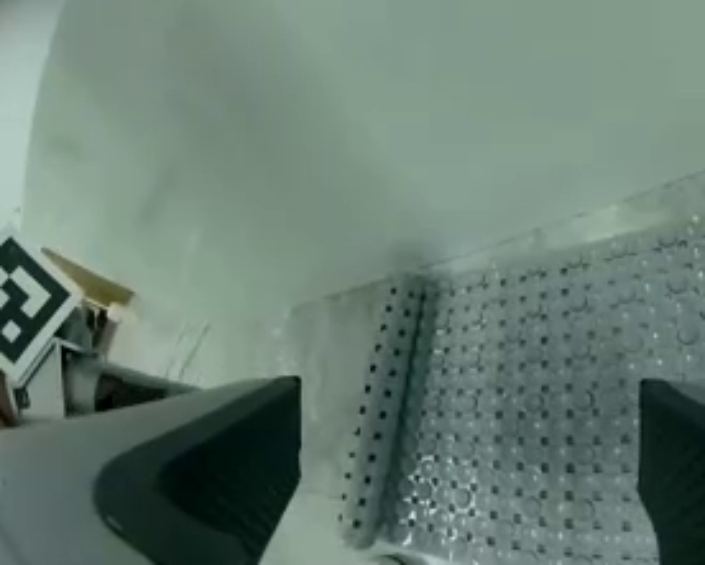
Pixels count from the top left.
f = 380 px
> Depth check: is the point at (231, 323) in front of the point at (570, 499) from the camera's point of view?
No.
> checking depth order, the point at (223, 139) or the point at (680, 67) nearer the camera?
point at (680, 67)
> Estimate depth: the point at (358, 98). Measure in cm. Number only.
34.0
> Does the camera see the mat @ (586, 366) from a shorter distance than the point at (376, 458)?
Yes.
> Where along the depth axis is the point at (397, 98), counting from the camera, in cm? Number only.
33.2
